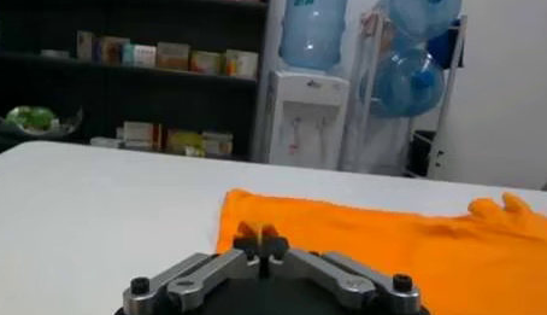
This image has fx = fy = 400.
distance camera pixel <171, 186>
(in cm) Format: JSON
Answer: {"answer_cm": 51.0}
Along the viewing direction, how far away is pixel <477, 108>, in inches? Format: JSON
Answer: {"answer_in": 83.5}
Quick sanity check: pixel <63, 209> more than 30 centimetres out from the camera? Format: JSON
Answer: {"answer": true}
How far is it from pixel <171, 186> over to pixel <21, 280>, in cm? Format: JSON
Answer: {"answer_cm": 23.8}
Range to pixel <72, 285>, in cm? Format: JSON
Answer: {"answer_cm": 29.1}
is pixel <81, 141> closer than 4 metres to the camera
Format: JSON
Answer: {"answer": true}
